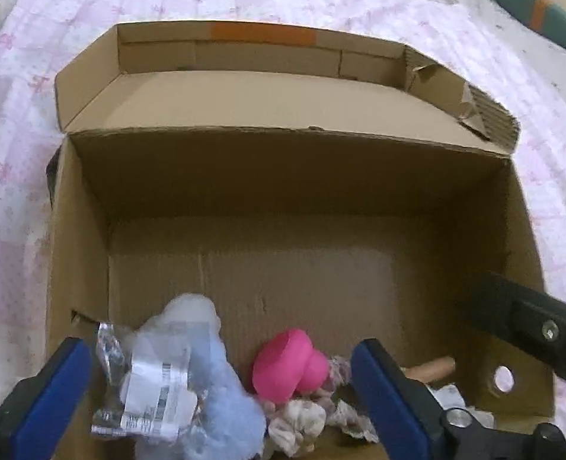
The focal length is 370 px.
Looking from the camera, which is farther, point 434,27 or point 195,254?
point 434,27

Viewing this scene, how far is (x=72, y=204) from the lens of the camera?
154 mm

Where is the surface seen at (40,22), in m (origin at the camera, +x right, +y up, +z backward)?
(-0.301, 0.279, -0.339)

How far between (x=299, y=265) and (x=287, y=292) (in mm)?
22

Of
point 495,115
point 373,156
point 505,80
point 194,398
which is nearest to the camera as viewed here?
point 194,398

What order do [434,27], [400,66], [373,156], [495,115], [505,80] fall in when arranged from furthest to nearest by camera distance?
[434,27] > [505,80] > [400,66] > [495,115] > [373,156]

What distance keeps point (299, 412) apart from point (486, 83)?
0.65m

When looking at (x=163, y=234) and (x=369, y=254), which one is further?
(x=369, y=254)

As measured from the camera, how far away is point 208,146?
180 mm

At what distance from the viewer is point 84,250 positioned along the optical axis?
0.17 metres

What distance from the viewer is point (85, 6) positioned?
395 mm

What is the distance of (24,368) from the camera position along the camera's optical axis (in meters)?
0.20

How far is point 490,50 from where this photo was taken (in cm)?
67.1

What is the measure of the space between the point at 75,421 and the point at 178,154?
143 mm

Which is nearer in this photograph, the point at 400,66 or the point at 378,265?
the point at 378,265

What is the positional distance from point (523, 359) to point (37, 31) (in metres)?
0.60

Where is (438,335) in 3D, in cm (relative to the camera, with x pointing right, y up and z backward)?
(13.0, -8.4, -27.3)

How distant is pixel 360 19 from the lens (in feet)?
1.86

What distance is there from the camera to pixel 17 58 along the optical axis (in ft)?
1.00

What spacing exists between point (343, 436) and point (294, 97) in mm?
234

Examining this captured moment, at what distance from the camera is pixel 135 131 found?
6.26 inches

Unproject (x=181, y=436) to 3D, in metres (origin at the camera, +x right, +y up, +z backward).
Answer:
(-0.049, -0.108, -0.162)

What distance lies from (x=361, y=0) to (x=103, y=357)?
32.03 inches
